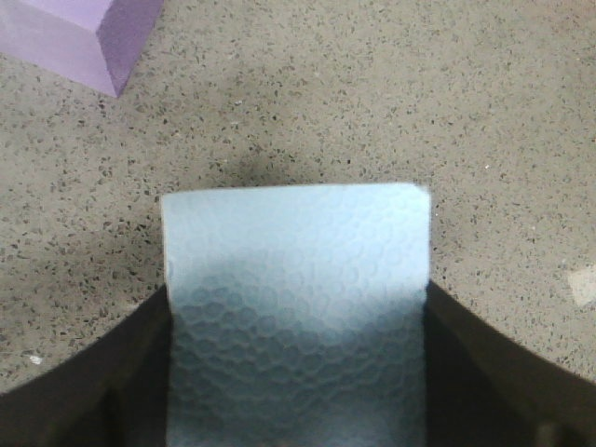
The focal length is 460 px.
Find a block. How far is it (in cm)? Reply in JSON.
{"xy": [296, 283], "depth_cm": 9.9}
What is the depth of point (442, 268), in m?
0.247
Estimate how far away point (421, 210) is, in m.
0.103
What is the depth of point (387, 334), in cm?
10.0
